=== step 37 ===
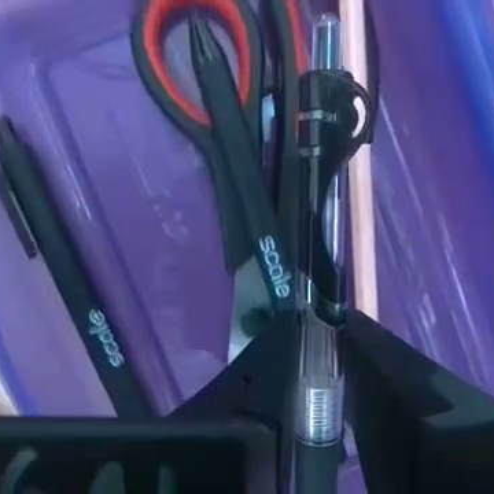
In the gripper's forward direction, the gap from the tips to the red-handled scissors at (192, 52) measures 0.049 meters.
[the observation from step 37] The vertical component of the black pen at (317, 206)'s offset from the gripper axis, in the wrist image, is 0.030 meters up.
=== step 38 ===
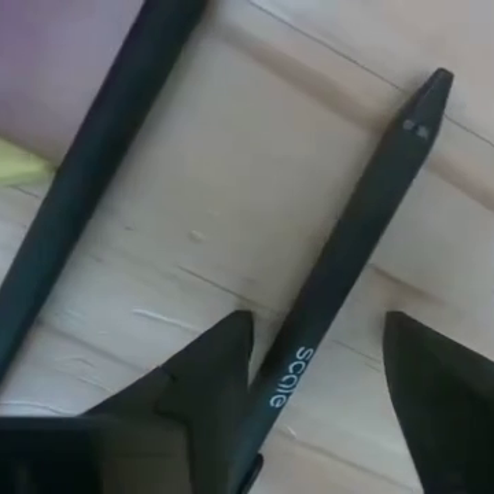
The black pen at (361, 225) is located 0.037 meters from the end effector's fingertips.
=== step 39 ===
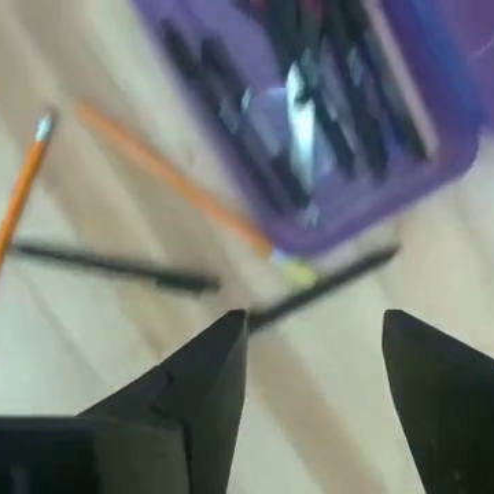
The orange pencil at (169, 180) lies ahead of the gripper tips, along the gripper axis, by 0.195 meters.
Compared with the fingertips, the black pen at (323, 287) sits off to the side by 0.020 meters right.
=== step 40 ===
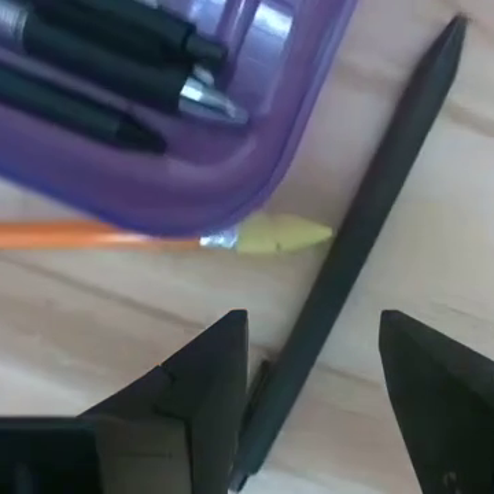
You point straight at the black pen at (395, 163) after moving 0.020 meters right and 0.036 meters up.
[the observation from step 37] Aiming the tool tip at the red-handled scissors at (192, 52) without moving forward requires 0.035 meters left and 0.064 meters up.
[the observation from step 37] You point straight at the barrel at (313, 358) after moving 0.002 meters left and 0.002 meters down.
